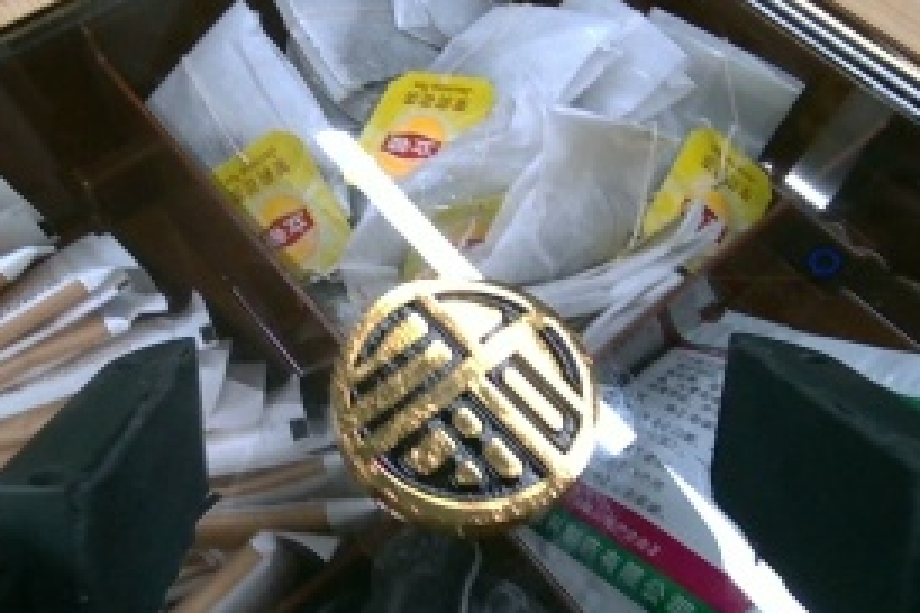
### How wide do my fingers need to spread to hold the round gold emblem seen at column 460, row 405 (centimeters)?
3

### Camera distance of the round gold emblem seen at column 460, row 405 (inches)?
3

